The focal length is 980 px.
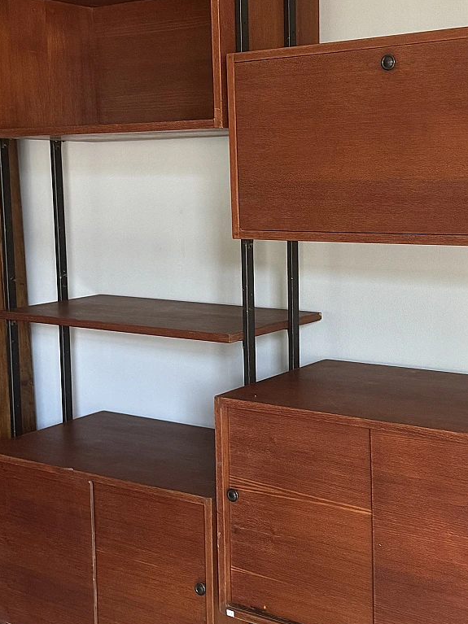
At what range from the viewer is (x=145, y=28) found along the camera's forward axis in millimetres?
2622

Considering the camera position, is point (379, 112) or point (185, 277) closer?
point (379, 112)

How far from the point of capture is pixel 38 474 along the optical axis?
2.41 m

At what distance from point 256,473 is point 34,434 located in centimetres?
86

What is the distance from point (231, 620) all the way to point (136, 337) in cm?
90

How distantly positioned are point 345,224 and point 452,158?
255mm

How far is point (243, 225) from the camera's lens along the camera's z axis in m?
2.02

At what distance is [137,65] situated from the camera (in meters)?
2.65

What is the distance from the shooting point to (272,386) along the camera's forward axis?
216 cm

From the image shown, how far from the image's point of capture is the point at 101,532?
231 cm

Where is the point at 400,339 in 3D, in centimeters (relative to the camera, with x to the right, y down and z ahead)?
(39, 7, 231)

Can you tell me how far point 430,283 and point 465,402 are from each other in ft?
1.26

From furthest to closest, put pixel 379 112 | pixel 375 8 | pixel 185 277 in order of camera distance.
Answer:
pixel 185 277, pixel 375 8, pixel 379 112

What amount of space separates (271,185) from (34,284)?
133cm

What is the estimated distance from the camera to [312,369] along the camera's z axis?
7.59 ft

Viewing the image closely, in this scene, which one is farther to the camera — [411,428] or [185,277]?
[185,277]

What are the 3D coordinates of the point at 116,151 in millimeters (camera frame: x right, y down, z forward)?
(-329, -452, 2772)

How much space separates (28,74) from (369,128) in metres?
1.16

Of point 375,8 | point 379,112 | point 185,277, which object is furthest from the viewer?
point 185,277

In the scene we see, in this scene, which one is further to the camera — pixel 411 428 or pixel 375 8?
pixel 375 8

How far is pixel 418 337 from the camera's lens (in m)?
2.28

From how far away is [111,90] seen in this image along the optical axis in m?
2.72

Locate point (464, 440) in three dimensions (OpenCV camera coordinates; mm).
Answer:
(414, 231, 1741)
